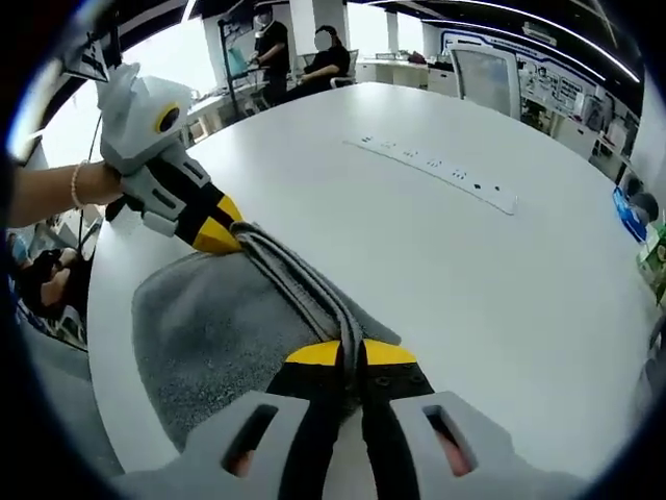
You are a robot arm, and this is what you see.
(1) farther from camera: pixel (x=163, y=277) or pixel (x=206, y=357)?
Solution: pixel (x=163, y=277)
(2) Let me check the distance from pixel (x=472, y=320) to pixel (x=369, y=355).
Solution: 3.9 inches
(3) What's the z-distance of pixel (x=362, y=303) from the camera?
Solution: 6.4 inches
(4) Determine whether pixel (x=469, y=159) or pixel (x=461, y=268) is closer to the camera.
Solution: pixel (x=461, y=268)
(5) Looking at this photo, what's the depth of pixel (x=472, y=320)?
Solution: 5.6 inches
